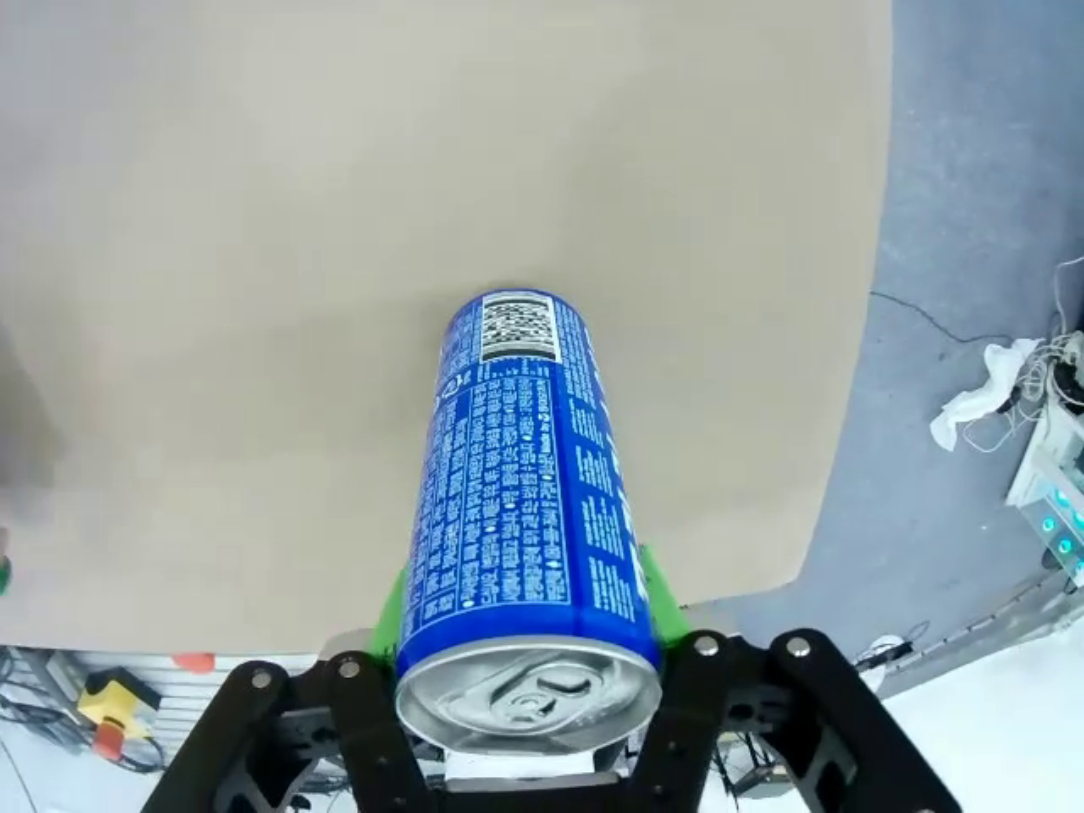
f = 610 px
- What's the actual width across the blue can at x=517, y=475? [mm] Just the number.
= 53
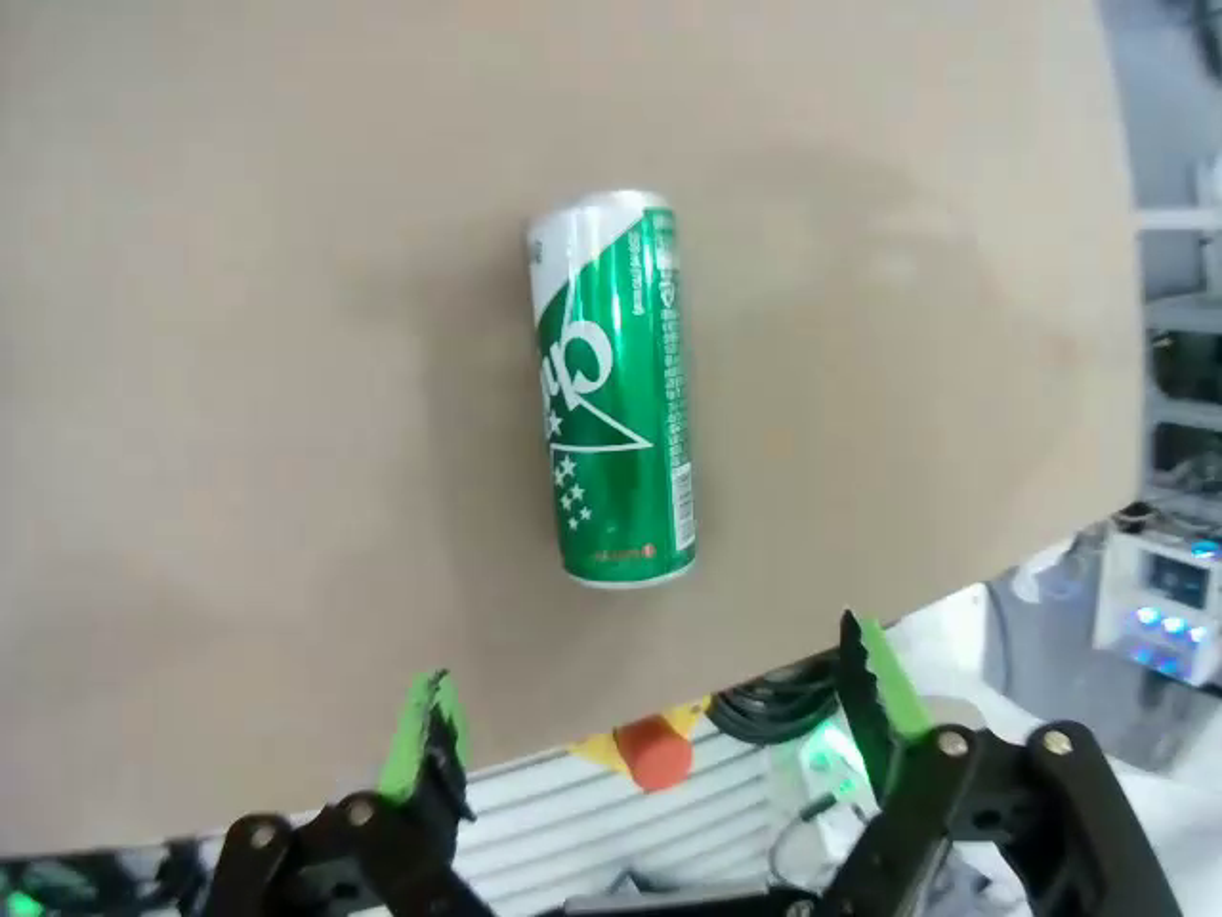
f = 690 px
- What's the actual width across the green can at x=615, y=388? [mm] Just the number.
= 49
